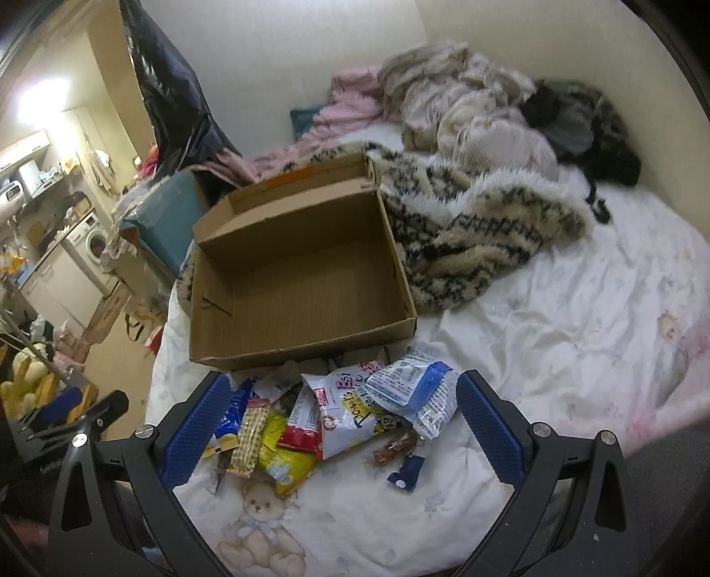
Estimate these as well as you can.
distance between the red-and-white bar at (304, 426) and the open brown cardboard box at (301, 284):
22.7 centimetres
distance between the small brown wrapped sweet at (395, 444) and the fuzzy cream-and-black patterned blanket at (479, 230):
29.9 centimetres
distance between the dark blue scrap at (405, 472) and the yellow pouch at (279, 456):
12.9 centimetres
distance between the white printed bag at (350, 417) and the point at (197, 269):
29.3 centimetres
distance between the point at (510, 430) and the point at (236, 365):
34.7 centimetres
distance between the point at (164, 235) and the point at (208, 207):
40.7 centimetres
